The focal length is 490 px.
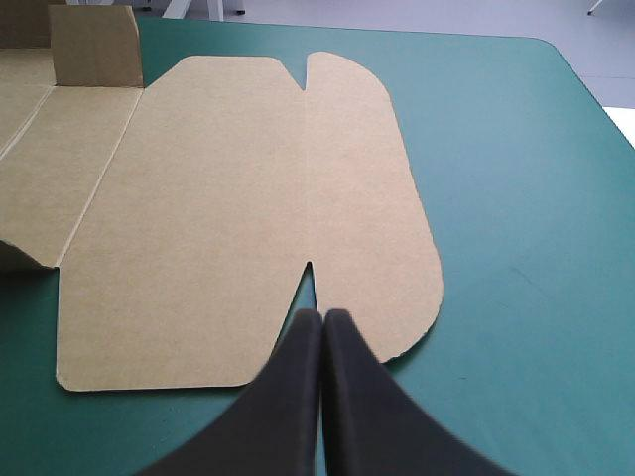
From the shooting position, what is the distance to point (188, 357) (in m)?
0.305

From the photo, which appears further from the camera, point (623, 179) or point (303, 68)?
point (303, 68)

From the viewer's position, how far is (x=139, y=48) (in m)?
0.521

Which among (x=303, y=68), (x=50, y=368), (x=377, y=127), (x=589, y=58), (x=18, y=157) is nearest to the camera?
(x=50, y=368)

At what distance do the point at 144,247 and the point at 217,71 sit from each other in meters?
0.294

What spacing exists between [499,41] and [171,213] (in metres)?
0.547

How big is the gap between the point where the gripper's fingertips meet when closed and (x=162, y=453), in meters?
0.190

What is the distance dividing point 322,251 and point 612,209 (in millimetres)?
265

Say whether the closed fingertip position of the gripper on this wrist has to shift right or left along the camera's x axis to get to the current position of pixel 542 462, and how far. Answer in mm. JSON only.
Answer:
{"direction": "right", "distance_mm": 123}

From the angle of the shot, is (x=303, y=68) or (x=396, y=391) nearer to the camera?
(x=396, y=391)

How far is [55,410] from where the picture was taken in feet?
0.909

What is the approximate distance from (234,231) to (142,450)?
6.72 inches

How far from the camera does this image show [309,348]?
0.097m

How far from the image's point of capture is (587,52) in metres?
2.171

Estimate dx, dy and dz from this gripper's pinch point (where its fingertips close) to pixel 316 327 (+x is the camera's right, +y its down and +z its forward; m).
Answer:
(-0.001, -0.008, -0.016)

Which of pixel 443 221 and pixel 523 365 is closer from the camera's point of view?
pixel 523 365

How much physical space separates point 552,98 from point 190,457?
2.045 feet

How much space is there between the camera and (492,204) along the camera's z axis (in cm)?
43.3

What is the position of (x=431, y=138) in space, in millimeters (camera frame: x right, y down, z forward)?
(119, -79, 509)

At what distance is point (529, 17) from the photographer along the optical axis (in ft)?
8.008

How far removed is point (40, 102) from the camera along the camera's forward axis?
20.20 inches

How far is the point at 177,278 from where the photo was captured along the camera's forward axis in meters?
0.350

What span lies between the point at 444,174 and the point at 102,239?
0.993ft

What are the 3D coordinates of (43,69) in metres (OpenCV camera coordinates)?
(-0.311, -0.165, 0.563)

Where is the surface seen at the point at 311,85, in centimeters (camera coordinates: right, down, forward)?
(-0.6, -15.3, 57.9)

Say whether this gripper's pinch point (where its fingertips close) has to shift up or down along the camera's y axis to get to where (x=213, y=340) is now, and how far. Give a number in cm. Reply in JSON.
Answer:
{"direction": "down", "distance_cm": 4.8}

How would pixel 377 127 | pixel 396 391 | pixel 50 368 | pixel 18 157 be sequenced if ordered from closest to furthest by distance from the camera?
pixel 396 391 → pixel 50 368 → pixel 18 157 → pixel 377 127
